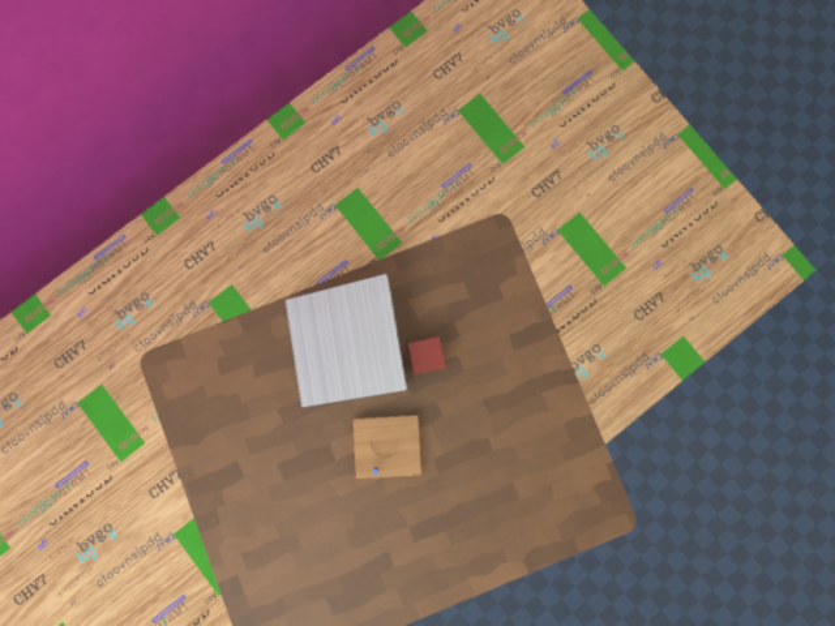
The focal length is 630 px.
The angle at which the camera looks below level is 84°.
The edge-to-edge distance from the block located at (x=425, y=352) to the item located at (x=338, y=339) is 0.010 meters.
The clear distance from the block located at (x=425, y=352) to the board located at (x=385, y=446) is 0.047 meters.
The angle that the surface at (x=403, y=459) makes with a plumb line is 89°.
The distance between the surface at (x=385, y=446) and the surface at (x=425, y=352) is 0.120 meters.
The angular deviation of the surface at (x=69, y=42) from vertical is 0°.
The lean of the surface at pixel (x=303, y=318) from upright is 63°.
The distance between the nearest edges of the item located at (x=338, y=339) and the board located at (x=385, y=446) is 0.023 meters.
